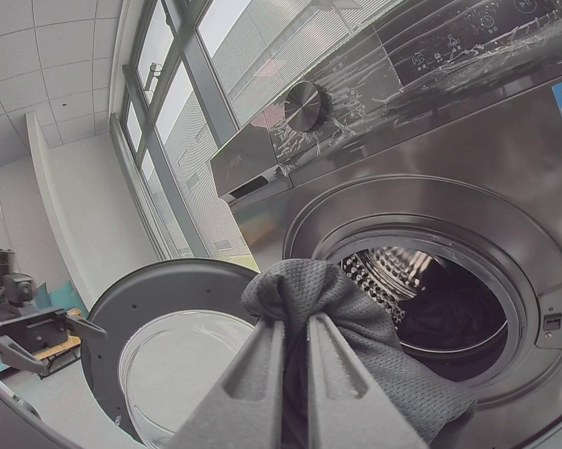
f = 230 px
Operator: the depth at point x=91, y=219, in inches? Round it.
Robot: 121 in
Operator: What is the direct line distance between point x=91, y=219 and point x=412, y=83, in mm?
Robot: 4235 mm
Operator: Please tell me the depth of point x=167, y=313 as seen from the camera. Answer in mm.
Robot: 365 mm
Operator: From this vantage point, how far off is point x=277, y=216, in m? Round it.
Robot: 0.38 m
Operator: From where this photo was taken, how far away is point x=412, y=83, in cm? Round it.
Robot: 16 cm
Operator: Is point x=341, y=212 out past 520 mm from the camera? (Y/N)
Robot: N
